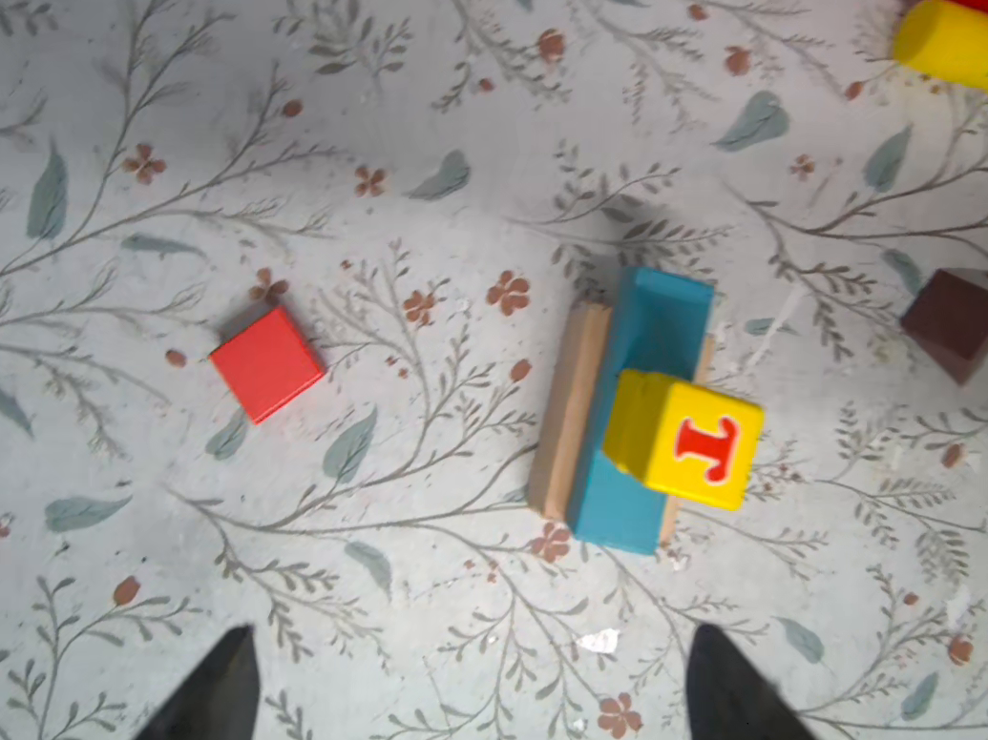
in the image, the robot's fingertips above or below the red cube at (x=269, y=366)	below
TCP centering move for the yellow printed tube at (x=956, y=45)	right: 192 millimeters / up: 58 millimeters
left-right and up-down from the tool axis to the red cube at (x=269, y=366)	left: 70 millimeters / down: 38 millimeters
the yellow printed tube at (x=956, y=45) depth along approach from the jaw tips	200 millimeters
